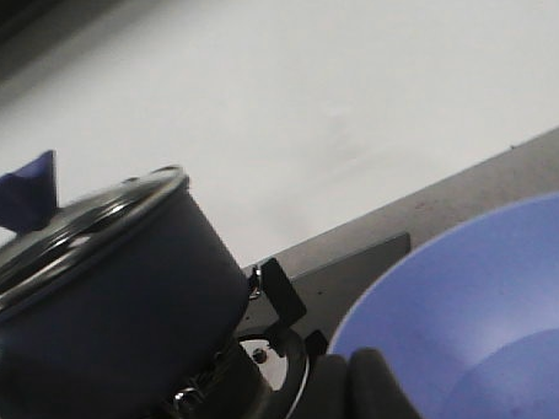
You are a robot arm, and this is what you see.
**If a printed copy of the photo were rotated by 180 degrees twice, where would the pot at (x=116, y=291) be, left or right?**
left

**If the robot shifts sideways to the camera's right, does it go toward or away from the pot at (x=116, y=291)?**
away from

